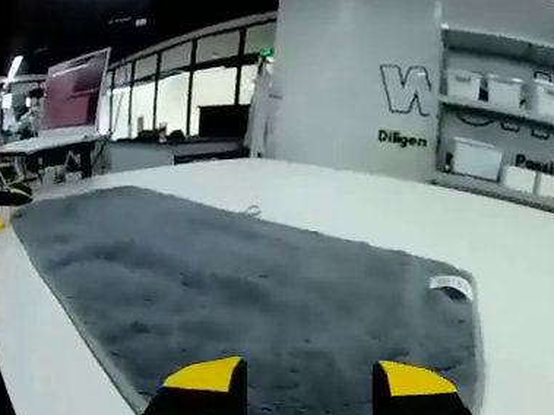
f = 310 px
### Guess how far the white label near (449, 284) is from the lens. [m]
It's 0.269 meters away.

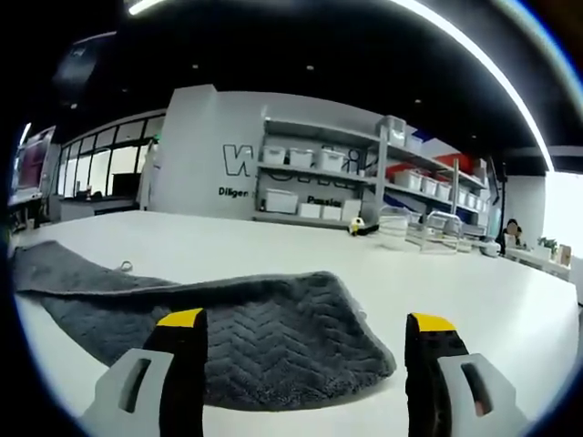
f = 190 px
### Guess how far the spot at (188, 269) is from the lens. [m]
It's 0.291 meters away.

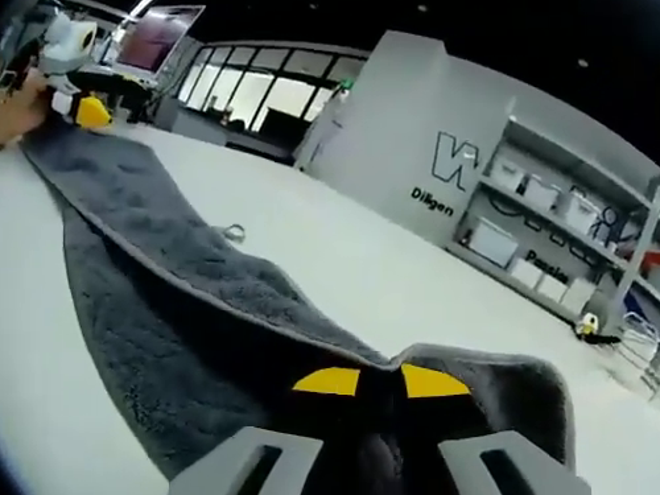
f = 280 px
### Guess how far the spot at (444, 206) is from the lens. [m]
It's 2.501 meters away.

